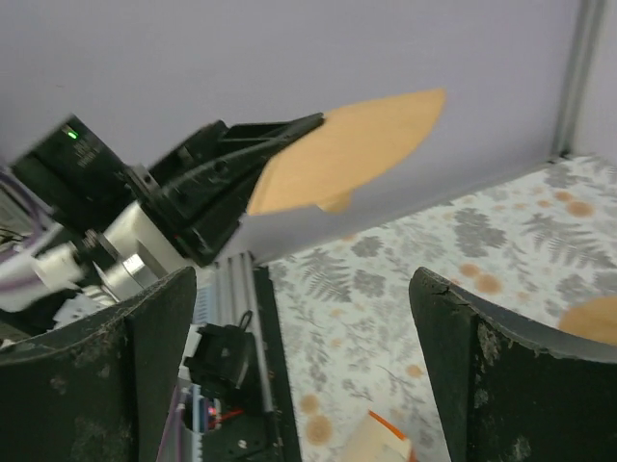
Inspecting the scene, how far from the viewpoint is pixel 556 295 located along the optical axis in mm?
579

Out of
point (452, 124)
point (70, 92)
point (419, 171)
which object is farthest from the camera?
point (419, 171)

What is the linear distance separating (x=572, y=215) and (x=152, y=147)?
753 millimetres

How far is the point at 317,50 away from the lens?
602 millimetres

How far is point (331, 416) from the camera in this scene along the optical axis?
545 millimetres

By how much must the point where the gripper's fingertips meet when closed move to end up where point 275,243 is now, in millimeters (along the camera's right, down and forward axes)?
(-68, 6, 693)

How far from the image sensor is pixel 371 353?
596 millimetres

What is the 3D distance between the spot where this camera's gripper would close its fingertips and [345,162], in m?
0.096

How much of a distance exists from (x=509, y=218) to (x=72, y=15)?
2.548ft

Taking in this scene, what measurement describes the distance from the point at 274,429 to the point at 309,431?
5.4 centimetres

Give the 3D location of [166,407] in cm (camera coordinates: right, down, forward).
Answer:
(-4.4, 5.5, 11.8)

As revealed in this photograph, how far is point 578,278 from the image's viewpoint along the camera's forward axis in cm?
58.8

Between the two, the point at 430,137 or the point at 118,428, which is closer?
the point at 118,428

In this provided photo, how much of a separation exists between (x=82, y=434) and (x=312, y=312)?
620mm

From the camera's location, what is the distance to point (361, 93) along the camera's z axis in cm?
66.3

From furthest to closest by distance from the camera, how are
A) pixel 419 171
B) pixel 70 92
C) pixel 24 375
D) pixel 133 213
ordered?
pixel 419 171, pixel 70 92, pixel 133 213, pixel 24 375

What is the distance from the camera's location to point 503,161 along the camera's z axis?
827 millimetres

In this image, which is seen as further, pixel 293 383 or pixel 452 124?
pixel 452 124

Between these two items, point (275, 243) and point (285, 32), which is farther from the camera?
point (275, 243)

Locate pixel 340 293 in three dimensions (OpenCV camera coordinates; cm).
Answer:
(6.2, 11.2, 69.5)

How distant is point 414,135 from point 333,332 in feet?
1.574

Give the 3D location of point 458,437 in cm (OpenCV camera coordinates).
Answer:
(4.2, 5.8, 10.5)

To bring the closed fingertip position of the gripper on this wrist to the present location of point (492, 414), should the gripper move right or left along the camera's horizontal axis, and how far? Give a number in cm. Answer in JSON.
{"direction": "right", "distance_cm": 4.4}

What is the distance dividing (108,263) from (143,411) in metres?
0.127

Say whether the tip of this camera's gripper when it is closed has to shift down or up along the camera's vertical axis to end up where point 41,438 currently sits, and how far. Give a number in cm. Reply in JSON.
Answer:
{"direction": "down", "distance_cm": 1.8}

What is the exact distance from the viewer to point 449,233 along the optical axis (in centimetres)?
72.4

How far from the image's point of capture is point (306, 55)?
603 millimetres
